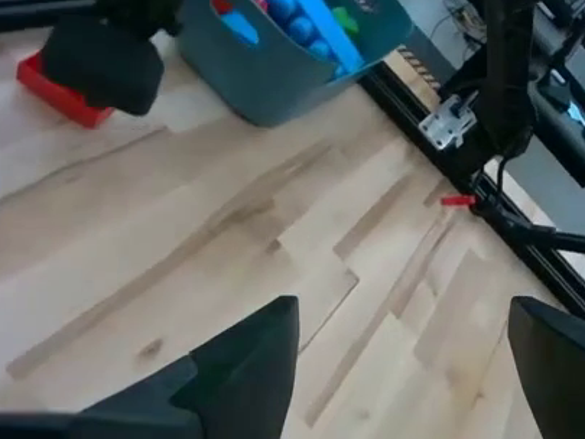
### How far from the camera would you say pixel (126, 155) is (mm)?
421 mm

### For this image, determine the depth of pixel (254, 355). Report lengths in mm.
77 mm

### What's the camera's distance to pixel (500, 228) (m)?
0.665 m

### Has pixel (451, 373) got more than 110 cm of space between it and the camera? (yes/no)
No

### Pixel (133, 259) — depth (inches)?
14.7 in

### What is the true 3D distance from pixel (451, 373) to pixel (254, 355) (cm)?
45.3 cm

